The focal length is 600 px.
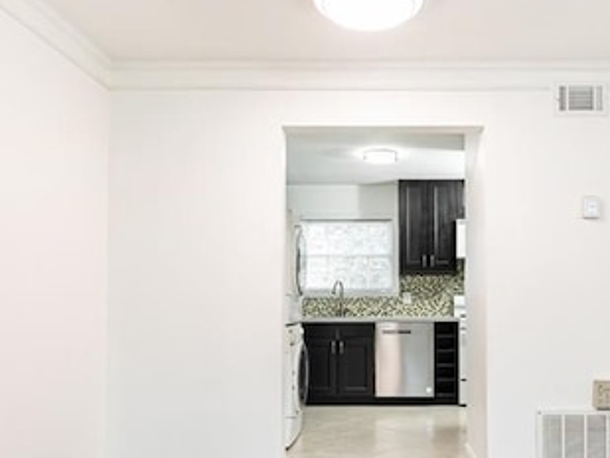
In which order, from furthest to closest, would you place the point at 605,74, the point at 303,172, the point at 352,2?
the point at 303,172, the point at 605,74, the point at 352,2

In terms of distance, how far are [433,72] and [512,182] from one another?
75 cm

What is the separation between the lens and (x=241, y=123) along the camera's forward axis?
11.5ft

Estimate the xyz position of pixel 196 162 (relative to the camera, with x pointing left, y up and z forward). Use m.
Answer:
(0.58, 0.35, 3.51)

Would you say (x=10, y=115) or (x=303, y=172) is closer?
(x=10, y=115)

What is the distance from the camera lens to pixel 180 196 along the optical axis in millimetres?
3497

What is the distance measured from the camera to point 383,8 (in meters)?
2.56

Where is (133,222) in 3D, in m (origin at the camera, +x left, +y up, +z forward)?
(0.93, 0.02, 3.51)

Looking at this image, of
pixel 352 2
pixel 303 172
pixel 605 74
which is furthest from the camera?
pixel 303 172

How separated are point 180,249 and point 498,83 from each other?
6.54ft

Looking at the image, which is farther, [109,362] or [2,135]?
[109,362]

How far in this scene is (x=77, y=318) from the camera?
3.15 m

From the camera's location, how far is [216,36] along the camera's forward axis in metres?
3.17

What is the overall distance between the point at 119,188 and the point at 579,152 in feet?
8.44

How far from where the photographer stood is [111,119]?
3.59 m

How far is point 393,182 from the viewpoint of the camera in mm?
6855

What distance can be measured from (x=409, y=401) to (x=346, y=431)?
135 cm

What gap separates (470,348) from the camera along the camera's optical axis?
392 centimetres

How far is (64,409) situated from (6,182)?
110cm

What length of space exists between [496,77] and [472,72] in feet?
0.44

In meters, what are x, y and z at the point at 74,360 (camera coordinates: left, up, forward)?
(1.13, -0.67, 3.09)

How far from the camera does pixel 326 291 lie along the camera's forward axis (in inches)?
272
